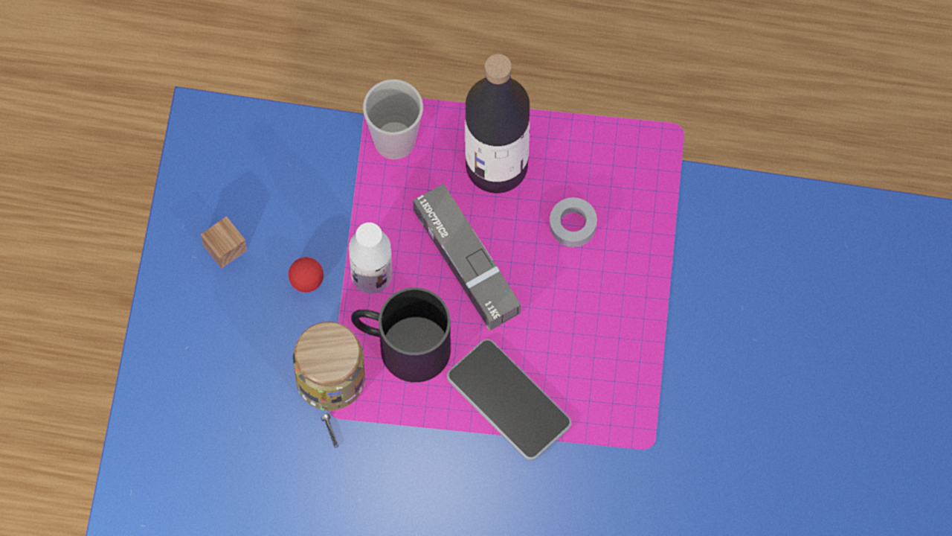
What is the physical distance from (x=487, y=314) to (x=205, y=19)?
1.067 meters

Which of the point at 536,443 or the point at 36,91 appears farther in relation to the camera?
the point at 36,91

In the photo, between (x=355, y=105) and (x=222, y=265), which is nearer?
(x=222, y=265)

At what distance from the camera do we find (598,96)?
18.286 feet

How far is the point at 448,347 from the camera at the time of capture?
184.41 inches

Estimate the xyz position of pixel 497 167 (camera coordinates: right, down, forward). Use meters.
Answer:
(0.025, -0.119, 4.724)

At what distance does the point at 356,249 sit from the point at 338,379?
159 mm

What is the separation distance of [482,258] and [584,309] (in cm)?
13.8

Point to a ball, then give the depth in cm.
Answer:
(306, 275), 472.4 cm

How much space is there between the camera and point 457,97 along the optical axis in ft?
18.283

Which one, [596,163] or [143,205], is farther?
[143,205]

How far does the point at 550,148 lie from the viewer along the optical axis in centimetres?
482.2

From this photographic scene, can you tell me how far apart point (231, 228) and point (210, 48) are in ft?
2.933

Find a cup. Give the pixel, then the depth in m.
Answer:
(393, 117), 4.818 m

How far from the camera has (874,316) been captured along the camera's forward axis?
186.98 inches

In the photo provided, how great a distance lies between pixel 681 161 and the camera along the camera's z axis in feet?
15.802

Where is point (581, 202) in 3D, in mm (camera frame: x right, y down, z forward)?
(128, -79, 4778)

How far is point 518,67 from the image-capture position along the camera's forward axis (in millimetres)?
5589

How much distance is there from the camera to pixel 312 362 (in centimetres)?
462.2
